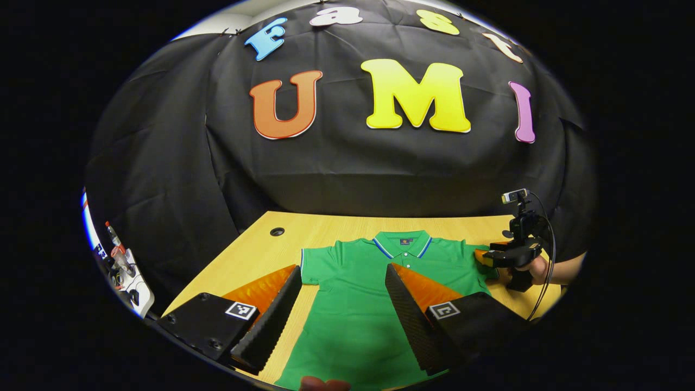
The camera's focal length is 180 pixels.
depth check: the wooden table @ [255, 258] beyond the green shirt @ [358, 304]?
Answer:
yes
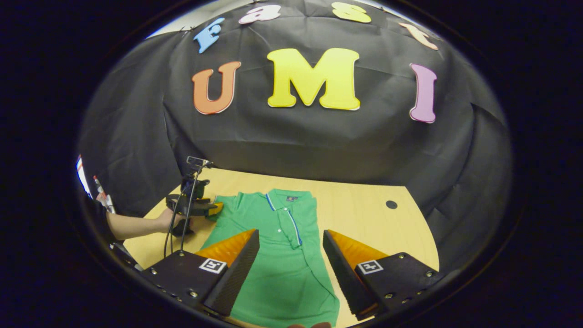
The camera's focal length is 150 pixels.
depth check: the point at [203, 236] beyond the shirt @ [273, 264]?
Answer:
yes
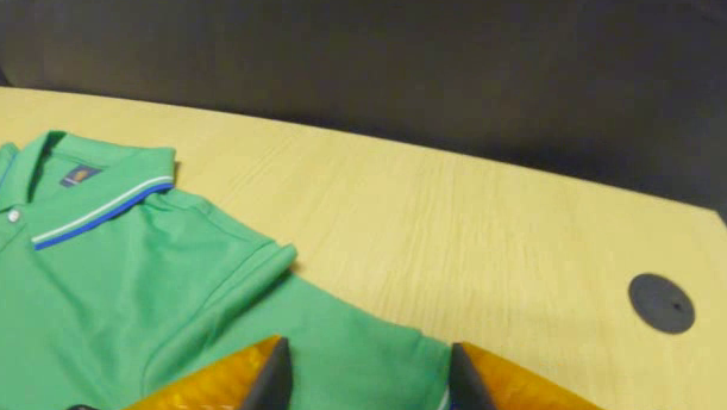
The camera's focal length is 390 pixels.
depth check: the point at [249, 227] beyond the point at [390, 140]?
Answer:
no
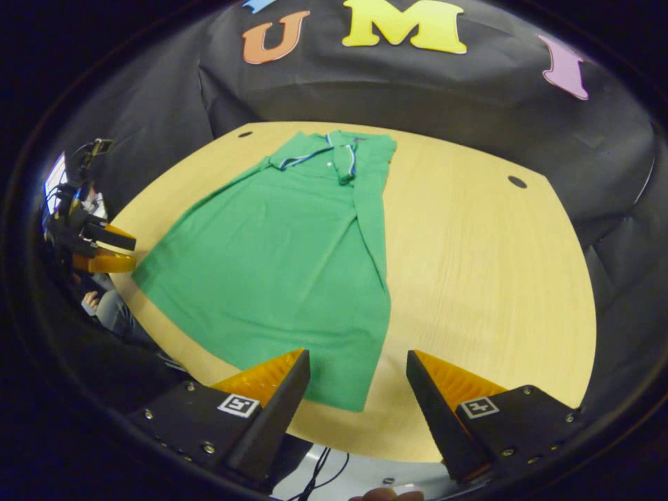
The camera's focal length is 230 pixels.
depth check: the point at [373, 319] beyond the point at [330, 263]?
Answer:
no
